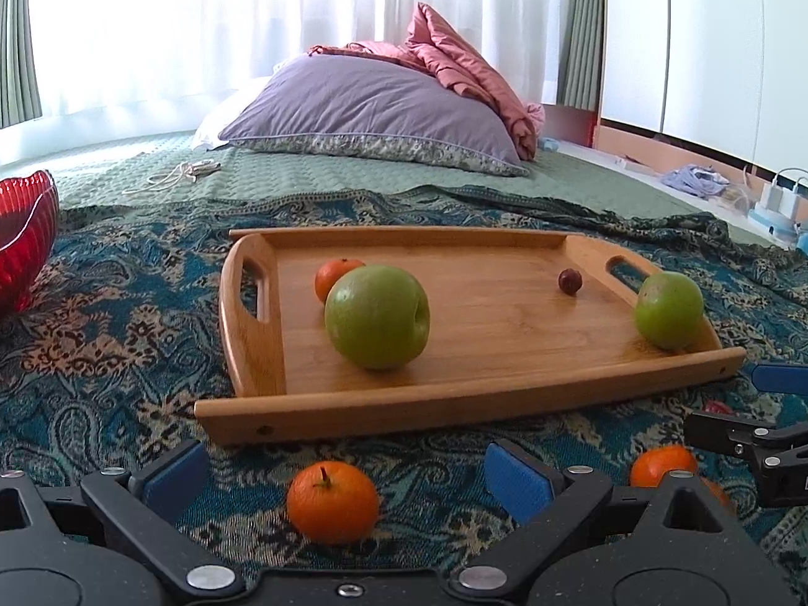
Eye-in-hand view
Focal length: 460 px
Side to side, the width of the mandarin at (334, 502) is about 36 mm.
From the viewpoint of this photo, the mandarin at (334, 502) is 161 mm away.
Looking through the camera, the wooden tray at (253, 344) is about 246 mm away.
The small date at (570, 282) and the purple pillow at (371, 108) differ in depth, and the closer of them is the small date.
